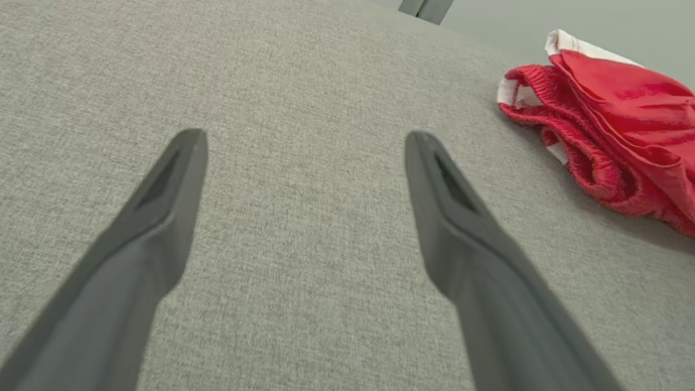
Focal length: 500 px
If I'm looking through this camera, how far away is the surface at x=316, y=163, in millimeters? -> 257 millimeters.
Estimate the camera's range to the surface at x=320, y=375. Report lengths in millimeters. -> 195 millimeters.
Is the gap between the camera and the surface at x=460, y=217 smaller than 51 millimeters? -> No.
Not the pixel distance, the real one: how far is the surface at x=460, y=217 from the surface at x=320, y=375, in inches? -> 5.1 inches.
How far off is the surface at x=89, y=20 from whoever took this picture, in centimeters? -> 26.3 centimeters.
